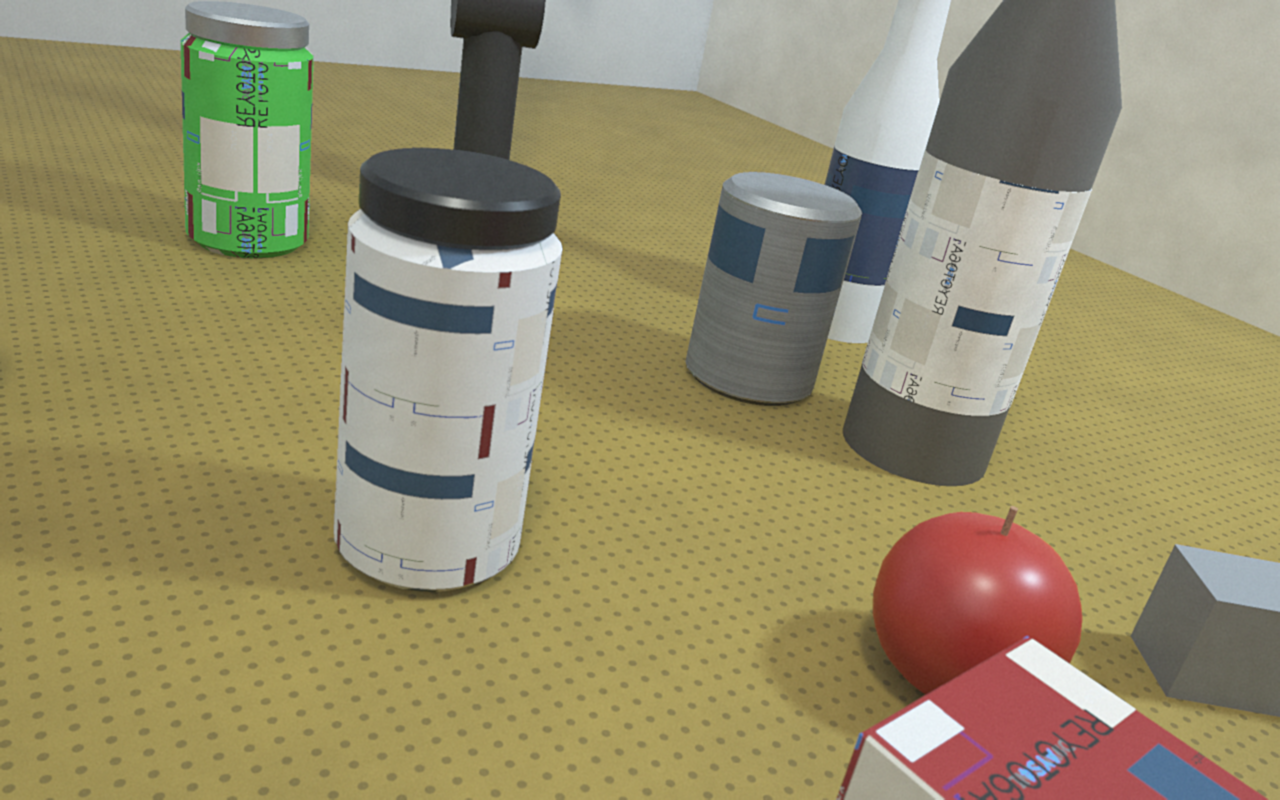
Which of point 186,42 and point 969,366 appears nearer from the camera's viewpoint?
point 969,366

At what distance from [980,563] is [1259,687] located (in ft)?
0.457

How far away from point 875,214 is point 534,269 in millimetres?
360

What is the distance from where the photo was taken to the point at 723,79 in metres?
1.429

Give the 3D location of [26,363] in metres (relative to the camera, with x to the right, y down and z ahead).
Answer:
(-0.275, -0.016, 0.451)

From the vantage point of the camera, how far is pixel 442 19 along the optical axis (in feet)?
4.084

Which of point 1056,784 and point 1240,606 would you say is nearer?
point 1056,784

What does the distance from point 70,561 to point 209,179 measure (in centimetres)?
30.6

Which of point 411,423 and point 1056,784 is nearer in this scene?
point 1056,784

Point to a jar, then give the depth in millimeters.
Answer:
(442, 363), 311 millimeters

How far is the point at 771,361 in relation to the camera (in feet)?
1.735

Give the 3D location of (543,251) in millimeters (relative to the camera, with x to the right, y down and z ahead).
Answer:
(-30, -47, 318)

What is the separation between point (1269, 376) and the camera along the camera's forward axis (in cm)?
74.3

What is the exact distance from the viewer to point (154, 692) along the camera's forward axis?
29.5 centimetres

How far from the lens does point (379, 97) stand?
1.072 metres

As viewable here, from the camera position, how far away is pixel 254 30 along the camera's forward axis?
54.8cm

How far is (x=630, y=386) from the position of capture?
21.18 inches

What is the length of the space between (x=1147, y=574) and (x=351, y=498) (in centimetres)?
34.9
